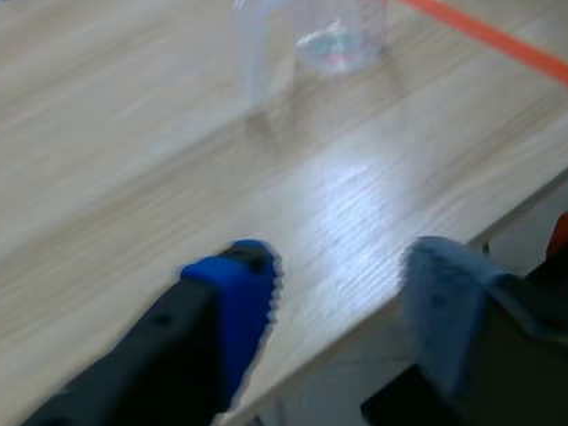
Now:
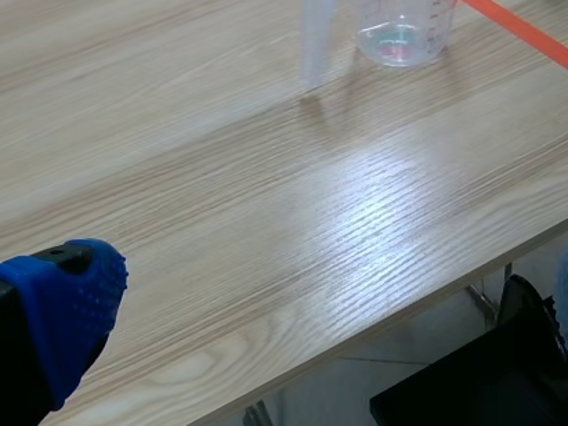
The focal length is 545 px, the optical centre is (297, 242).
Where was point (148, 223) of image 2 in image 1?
[107, 262]
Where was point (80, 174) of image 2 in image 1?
[34, 222]
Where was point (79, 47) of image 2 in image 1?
[21, 93]
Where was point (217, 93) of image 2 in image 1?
[164, 121]
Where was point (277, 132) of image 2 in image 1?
[227, 153]
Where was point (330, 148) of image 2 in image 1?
[282, 163]
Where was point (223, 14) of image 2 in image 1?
[161, 41]
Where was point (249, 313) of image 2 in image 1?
hidden
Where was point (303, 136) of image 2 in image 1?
[253, 154]
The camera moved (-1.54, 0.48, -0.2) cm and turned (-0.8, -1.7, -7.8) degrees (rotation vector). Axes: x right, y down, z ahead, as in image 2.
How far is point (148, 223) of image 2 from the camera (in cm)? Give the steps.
In image 1: (107, 262)
Lens distortion: small
With the camera's turn undone = (107, 262) rotated by (0.8, 1.7, 7.8) degrees = (124, 230)
Parallax in x = 124 − 148 = -24 px
Pixels from centre = 124 − 297 = -173 px
Depth = (focal length × move right − pixels from centre × move ahead) ÷ parallax = (545 × (-1.54) − (-173) × (-0.2)) ÷ (-24) = (-839.3 − 34.6) ÷ (-24) = -873.9 ÷ (-24) = 36.4 cm
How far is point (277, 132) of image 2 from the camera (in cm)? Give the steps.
In image 1: (227, 153)
Lens distortion: small
With the camera's turn undone = (227, 153) rotated by (0.8, 1.7, 7.8) degrees = (256, 138)
Parallax in x = 256 − 277 = -21 px
Pixels from centre = 256 − 297 = -41 px
Depth = (focal length × move right − pixels from centre × move ahead) ÷ parallax = (545 × (-1.54) − (-41) × (-0.2)) ÷ (-21) = (-839.3 − 8.2) ÷ (-21) = -847.5 ÷ (-21) = 40.4 cm
